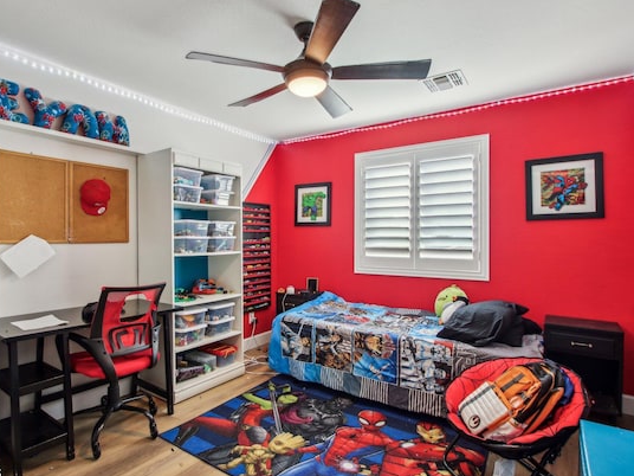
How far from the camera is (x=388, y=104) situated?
3.50 meters

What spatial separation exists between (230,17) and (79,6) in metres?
0.82

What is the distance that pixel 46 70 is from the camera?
2.51 metres

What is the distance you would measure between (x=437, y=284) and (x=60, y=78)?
12.1 feet

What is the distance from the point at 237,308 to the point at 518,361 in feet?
7.90

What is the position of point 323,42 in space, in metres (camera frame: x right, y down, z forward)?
(0.03, -0.98, 1.84)

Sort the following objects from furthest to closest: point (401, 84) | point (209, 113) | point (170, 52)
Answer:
point (209, 113)
point (401, 84)
point (170, 52)

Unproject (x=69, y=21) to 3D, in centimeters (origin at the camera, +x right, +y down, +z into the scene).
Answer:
(-146, -127, 206)

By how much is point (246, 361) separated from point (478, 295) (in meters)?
2.42

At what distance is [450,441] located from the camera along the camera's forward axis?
246cm

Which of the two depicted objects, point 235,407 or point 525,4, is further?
point 235,407

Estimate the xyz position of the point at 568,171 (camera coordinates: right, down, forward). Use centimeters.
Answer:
(207, -55, 315)

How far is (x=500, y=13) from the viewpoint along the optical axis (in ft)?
6.97

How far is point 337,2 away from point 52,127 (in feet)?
7.46

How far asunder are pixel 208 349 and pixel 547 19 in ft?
11.6

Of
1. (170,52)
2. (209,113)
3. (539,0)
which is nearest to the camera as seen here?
(539,0)

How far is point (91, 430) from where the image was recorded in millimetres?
2480

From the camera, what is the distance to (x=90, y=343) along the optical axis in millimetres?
2161

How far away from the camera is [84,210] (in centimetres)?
275

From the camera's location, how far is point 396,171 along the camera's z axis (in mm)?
3943

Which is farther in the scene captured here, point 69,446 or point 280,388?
point 280,388

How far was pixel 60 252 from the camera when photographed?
2.62 m
